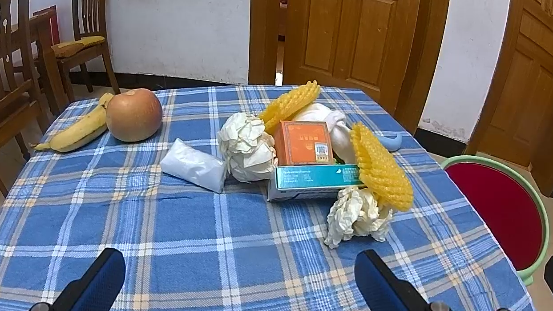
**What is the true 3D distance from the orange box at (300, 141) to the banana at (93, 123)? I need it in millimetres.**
263 millimetres

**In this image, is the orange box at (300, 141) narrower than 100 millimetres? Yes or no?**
yes

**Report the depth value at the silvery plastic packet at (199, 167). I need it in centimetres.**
25.8 centimetres

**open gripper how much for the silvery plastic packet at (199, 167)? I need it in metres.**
0.032 metres

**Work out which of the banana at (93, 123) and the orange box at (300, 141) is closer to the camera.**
the orange box

